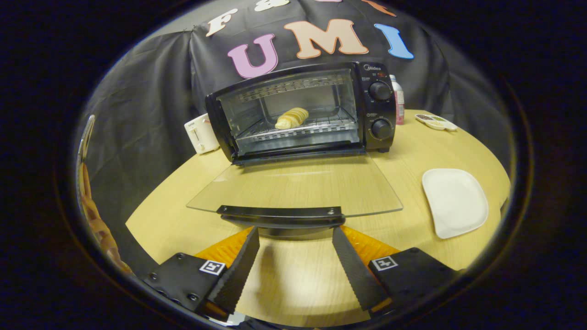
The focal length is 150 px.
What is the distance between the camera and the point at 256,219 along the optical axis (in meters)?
0.154

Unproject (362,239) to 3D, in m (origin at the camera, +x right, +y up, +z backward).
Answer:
(0.056, -0.066, -0.106)

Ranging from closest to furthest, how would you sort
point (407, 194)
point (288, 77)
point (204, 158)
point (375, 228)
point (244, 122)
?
point (375, 228)
point (407, 194)
point (288, 77)
point (244, 122)
point (204, 158)

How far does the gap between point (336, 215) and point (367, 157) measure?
0.652ft

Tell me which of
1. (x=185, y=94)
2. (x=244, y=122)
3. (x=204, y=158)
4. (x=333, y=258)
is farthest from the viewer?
(x=185, y=94)

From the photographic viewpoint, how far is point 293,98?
0.402 meters

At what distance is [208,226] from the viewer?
0.193 meters

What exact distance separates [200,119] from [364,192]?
0.572 meters

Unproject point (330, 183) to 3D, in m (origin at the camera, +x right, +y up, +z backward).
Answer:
(0.054, -0.023, -0.233)

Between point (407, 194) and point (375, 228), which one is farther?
point (407, 194)

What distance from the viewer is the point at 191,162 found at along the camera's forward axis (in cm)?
48.1

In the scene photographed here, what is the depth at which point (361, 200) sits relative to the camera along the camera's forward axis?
0.192m

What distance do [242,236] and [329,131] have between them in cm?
25.8

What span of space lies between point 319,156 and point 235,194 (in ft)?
0.575

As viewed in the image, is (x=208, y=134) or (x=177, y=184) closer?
(x=177, y=184)

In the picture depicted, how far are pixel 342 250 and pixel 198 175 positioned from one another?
0.411m

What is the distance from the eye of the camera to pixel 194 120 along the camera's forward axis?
0.437 m

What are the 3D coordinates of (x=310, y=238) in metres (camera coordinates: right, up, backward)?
(0.015, -0.089, -0.156)

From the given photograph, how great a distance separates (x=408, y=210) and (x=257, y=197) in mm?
229

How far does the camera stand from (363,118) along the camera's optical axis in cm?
22.7

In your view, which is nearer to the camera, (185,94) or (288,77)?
(288,77)

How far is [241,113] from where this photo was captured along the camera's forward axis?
11.94 inches

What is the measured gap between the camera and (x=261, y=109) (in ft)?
1.319
